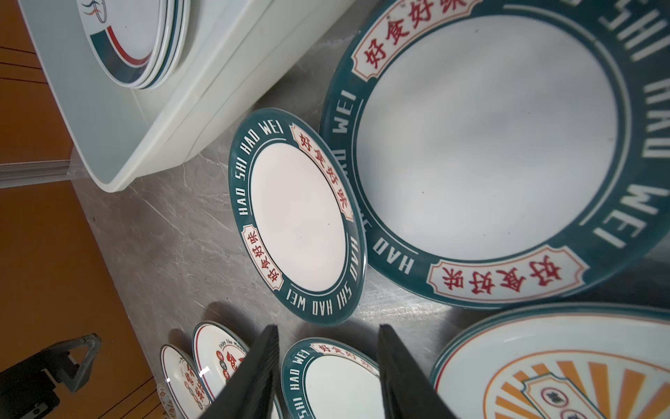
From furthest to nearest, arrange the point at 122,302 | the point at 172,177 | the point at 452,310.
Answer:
the point at 122,302 → the point at 172,177 → the point at 452,310

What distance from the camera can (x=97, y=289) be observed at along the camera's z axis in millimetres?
639

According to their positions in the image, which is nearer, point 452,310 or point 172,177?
point 452,310

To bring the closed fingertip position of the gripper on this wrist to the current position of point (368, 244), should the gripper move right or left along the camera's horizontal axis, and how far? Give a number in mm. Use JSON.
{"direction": "right", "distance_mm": 33}

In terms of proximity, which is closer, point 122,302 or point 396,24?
point 396,24

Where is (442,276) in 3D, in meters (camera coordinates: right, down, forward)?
(0.078, 0.047, 0.158)

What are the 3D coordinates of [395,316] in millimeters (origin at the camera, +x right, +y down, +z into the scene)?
(58, 90, 200)

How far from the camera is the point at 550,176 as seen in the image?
4.99 inches

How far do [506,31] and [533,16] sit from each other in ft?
0.039

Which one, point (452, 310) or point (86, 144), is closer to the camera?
point (452, 310)

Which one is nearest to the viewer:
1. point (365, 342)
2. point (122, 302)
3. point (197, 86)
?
point (197, 86)

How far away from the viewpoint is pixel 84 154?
0.869 ft

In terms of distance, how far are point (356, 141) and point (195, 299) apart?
38.2 cm

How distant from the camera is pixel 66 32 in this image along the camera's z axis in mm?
283

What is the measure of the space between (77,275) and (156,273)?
35.9cm

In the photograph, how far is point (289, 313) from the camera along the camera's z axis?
10.86 inches

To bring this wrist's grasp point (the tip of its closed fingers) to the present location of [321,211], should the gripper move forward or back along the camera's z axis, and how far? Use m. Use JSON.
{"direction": "forward", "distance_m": 0.093}

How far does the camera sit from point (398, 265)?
0.173 meters

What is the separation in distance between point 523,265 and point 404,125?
10.5 centimetres

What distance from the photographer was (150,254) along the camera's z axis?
1.515 ft

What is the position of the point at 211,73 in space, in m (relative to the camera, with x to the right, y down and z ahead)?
(-0.061, -0.064, 0.124)

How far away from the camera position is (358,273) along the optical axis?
0.162 meters

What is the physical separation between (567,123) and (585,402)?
15.1 cm

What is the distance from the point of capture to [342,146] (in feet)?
0.586

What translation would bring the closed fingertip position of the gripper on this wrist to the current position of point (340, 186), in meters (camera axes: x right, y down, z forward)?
(0.009, -0.061, 0.058)

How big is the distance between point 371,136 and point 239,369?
0.151 meters

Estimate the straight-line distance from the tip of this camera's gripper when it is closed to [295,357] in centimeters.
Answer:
20.4
